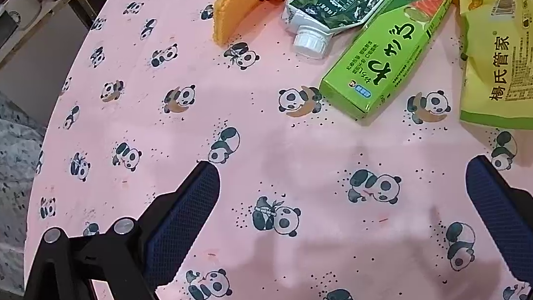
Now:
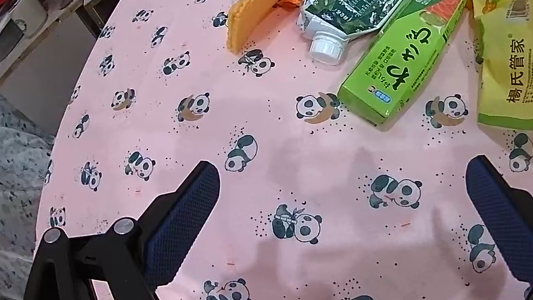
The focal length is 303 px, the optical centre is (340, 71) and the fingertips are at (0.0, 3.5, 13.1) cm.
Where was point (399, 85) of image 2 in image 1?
[380, 80]
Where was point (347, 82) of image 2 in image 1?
[328, 77]
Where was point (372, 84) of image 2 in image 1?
[352, 78]
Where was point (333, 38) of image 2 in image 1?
[317, 32]
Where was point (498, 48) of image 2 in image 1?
[483, 45]
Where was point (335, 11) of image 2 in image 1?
[320, 5]
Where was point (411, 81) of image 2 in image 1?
[392, 76]
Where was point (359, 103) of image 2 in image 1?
[339, 98]
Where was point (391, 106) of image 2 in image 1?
[371, 101]
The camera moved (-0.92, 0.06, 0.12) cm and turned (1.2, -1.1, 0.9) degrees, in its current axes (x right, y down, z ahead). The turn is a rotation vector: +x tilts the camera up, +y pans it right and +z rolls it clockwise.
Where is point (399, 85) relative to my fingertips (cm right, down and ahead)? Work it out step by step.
Match in image 1: (380, 80)
Lens distortion: small
Corrected for the turn = (380, 80) rotated by (-1.2, 1.1, -0.9) degrees = (386, 86)
Parallax in x = 386 - 399 = -13 px
Pixels from centre = 386 - 340 = 46 px
Depth = (focal length * move right - pixels from centre * move ahead) / parallax = (303 * (-0.92) - 46 * 0.12) / (-13) = (-278.76 - 5.52) / (-13) = -284.28 / (-13) = 21.9 cm
Right of the camera = (x - centre x) * depth / focal length = (399 - 340) * 21.9 / 303 = 4.3 cm
Down from the camera = (y - centre y) * depth / focal length = (85 - 71) * 21.9 / 303 = 1.0 cm
Offset = (right, down, depth) - fingertips = (4.3, 1.0, 21.9) - (0.0, 3.5, 13.1) = (4.3, -2.5, 8.8) cm
Between the fingers? no
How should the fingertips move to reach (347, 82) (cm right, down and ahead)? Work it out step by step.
Match in image 1: (328, 77)
Lens distortion: small
Corrected for the turn = (328, 77) rotated by (-1.2, 1.1, -0.9) degrees = (334, 83)
Parallax in x = 334 - 347 = -13 px
Pixels from centre = 334 - 340 = -6 px
Depth = (focal length * move right - pixels from centre * move ahead) / parallax = (303 * (-0.92) - (-6) * 0.12) / (-13) = (-278.76 - (-0.72)) / (-13) = -278.04 / (-13) = 21.4 cm
Right of the camera = (x - centre x) * depth / focal length = (347 - 340) * 21.4 / 303 = 0.5 cm
Down from the camera = (y - centre y) * depth / focal length = (82 - 71) * 21.4 / 303 = 0.8 cm
Offset = (right, down, depth) - fingertips = (0.5, 0.8, 21.4) - (0.0, 3.5, 13.1) = (0.5, -2.7, 8.3) cm
Between the fingers? no
